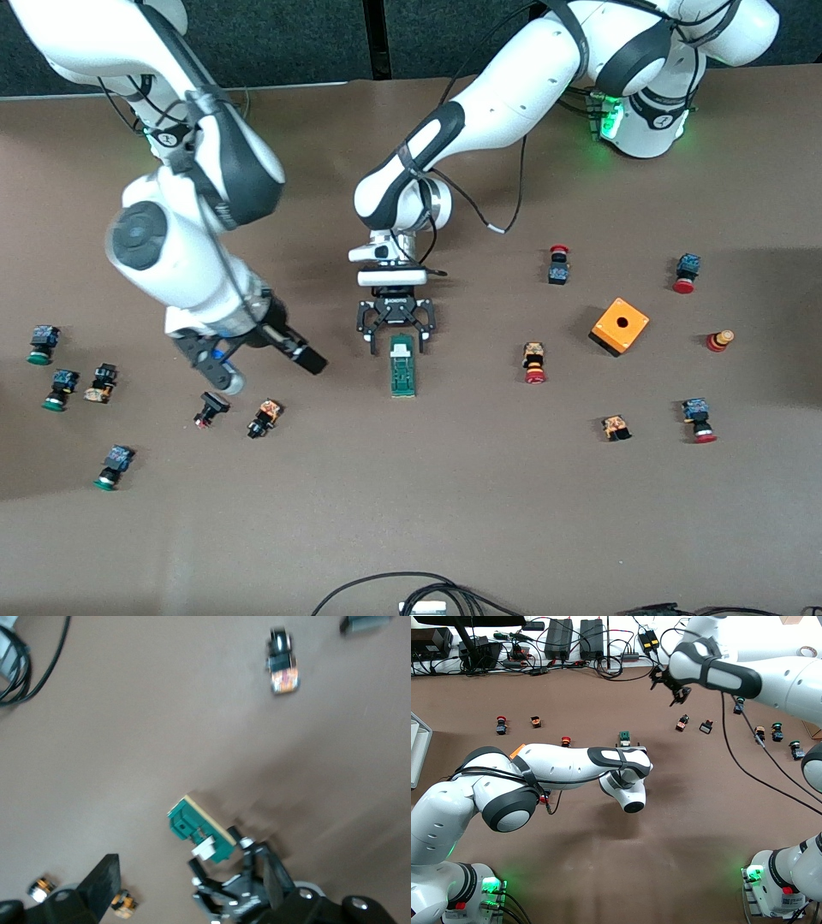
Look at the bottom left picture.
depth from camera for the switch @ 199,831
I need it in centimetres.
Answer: 39.0 centimetres
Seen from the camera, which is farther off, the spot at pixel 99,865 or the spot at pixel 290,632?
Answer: the spot at pixel 290,632
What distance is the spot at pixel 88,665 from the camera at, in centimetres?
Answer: 39.8 centimetres
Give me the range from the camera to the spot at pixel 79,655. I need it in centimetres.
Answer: 39.7 centimetres
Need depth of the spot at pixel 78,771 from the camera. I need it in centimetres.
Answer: 45.6 centimetres
